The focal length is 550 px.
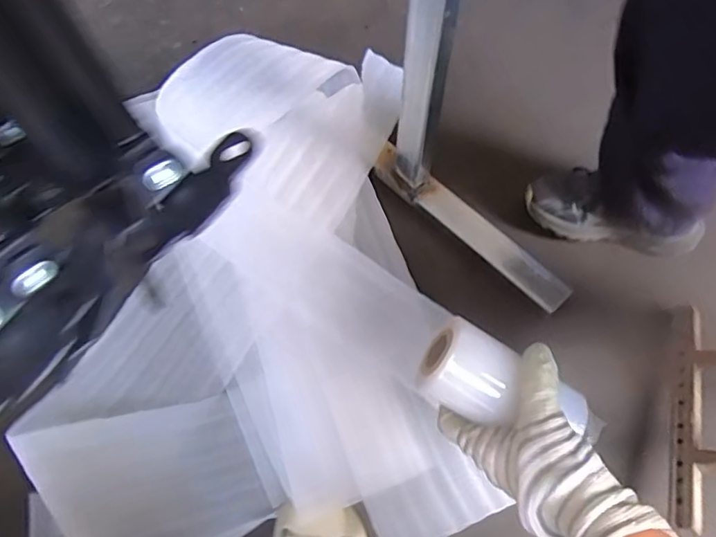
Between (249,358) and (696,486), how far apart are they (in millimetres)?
566

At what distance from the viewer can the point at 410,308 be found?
77.5cm

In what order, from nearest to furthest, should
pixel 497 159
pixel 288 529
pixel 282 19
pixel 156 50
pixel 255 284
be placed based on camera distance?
pixel 288 529 → pixel 255 284 → pixel 497 159 → pixel 156 50 → pixel 282 19

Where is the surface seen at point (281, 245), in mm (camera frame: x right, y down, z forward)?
(-113, -34, 820)

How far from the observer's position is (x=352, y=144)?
0.881 m

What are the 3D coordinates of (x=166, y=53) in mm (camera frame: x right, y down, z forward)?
(-350, -393, 1012)

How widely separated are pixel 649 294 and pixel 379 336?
0.393m

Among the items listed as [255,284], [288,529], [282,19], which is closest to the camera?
[288,529]

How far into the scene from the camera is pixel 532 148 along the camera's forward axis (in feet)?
3.015

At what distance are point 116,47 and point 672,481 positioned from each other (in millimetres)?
1091

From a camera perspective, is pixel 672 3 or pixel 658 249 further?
pixel 658 249

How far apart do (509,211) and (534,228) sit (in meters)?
0.047

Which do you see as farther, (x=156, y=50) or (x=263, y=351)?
(x=156, y=50)

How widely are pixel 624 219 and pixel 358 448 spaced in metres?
0.485

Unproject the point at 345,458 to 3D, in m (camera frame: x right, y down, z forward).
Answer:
(-0.016, 0.233, 0.678)

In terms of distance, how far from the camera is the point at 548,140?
93.4cm

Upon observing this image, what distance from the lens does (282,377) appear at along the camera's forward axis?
0.739 meters

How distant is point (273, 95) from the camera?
81.8cm

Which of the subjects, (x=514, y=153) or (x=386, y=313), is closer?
(x=386, y=313)

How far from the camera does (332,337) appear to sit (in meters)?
0.763

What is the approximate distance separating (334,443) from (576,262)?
0.439 meters

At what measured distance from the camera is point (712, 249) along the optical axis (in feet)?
2.615

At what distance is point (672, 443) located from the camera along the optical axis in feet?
2.222
